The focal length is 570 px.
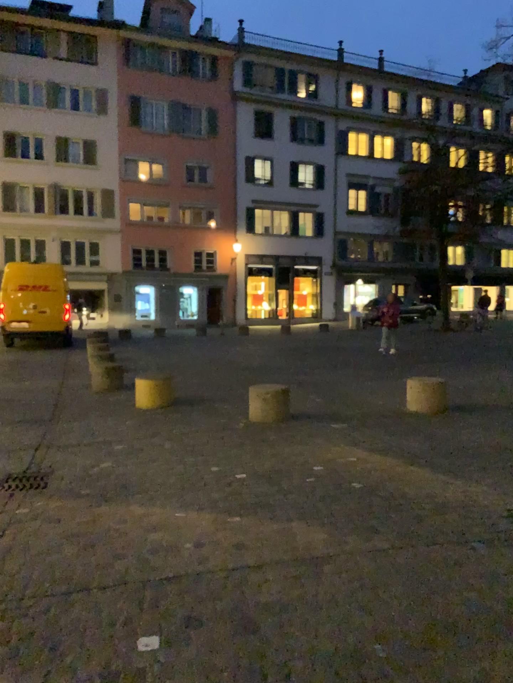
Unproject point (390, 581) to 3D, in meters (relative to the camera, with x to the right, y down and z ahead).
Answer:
(0.66, 1.21, 2.78)

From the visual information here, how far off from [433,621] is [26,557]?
7.02ft

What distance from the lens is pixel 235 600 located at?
2.61 meters

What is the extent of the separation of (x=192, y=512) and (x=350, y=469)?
1.48m

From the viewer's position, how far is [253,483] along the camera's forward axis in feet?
14.2

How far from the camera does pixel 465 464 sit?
4895 mm

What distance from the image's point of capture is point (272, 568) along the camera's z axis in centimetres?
293

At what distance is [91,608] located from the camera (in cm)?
257

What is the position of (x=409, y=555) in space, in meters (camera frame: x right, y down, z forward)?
(0.83, 1.20, 3.08)

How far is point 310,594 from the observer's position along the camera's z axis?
2.65 m

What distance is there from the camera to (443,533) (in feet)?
11.1

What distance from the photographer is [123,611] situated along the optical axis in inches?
100.0

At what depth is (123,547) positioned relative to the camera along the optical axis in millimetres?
3238

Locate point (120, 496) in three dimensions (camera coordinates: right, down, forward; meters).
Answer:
(-0.97, 1.17, 4.11)
